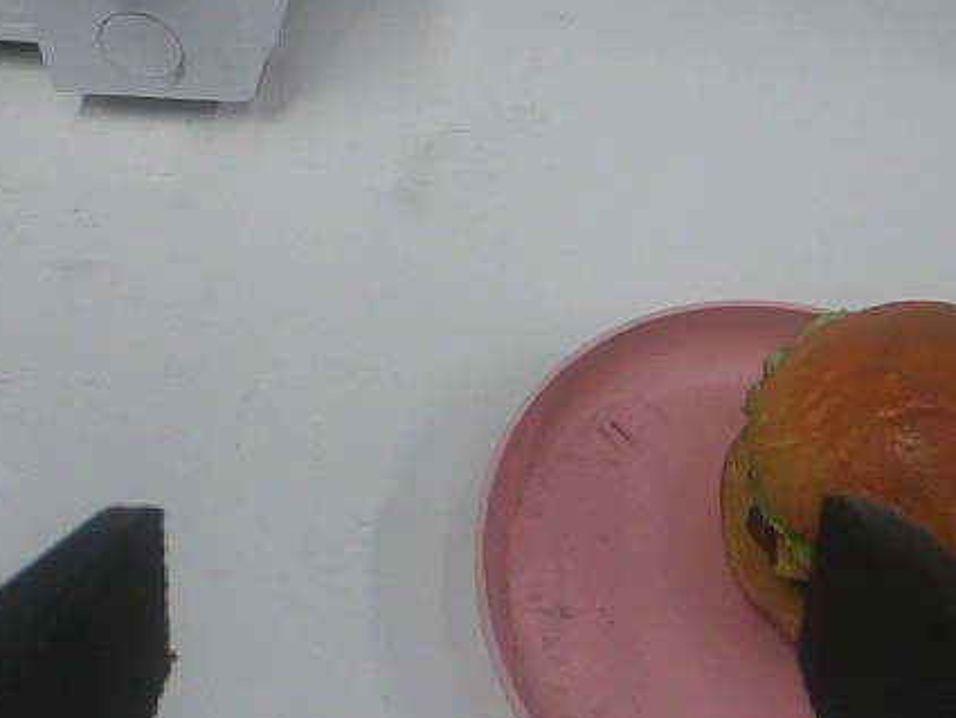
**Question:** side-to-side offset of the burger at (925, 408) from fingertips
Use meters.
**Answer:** From here, 0.115 meters right.

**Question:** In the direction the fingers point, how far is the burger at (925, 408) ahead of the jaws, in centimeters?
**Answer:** Around 15.6 centimeters to go.

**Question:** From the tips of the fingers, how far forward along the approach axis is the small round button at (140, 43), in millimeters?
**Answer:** Close to 404 millimeters.

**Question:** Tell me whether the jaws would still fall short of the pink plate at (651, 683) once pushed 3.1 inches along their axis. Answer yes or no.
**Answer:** Yes

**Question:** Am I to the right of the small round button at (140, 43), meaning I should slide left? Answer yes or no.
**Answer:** Yes

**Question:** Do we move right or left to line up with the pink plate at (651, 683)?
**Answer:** right

